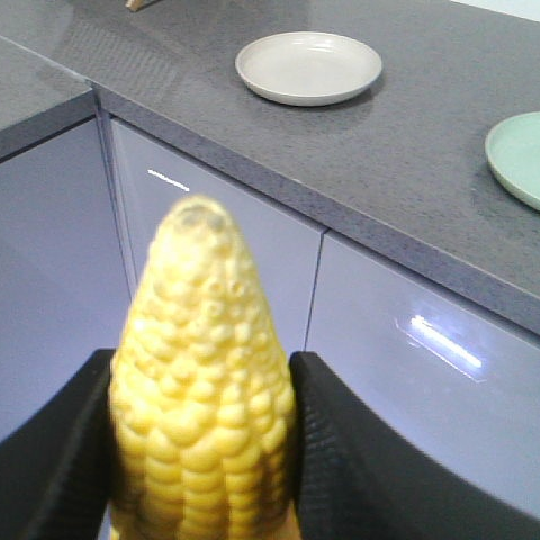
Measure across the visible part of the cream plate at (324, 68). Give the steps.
Real span ≈ 20.1 cm
Endpoints: (236, 68), (381, 68)
Span in pixels = 381 − 236 = 145 px
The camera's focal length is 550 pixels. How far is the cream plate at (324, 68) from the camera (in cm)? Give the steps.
Depth = focal length × real span / span in pixels = 550 × 20.1 / 145 = 76.2 cm
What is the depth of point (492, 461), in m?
0.65
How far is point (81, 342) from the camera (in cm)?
112.4
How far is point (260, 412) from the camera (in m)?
0.09
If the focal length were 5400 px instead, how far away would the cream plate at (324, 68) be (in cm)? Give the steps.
Depth = focal length × real span / span in pixels = 5400 × 20.1 / 145 = 748.6 cm
